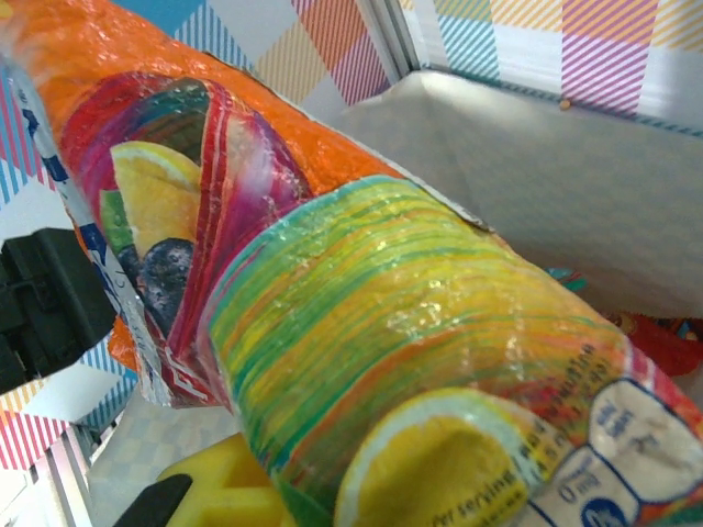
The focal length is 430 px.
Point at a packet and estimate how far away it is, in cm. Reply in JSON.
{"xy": [411, 373], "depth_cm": 4.8}
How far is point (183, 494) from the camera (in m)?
0.062
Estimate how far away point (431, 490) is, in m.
0.047
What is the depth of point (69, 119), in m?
0.066
